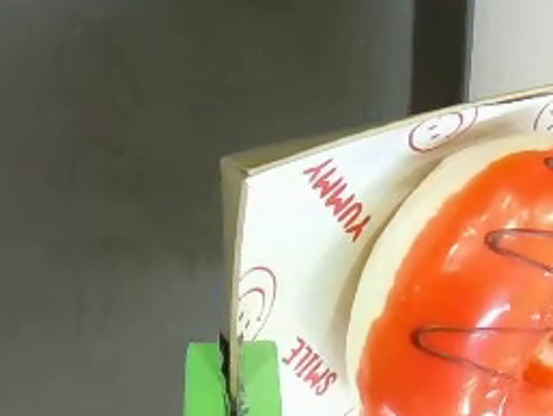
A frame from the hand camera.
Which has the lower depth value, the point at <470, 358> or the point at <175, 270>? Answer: point at <470, 358>
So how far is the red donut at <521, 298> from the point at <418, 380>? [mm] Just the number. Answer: 28
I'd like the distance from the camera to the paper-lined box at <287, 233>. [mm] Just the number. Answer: 155
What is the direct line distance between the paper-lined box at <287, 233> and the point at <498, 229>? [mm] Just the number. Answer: 45
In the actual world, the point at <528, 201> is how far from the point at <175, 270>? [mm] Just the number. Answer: 230
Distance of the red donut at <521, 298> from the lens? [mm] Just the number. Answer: 162
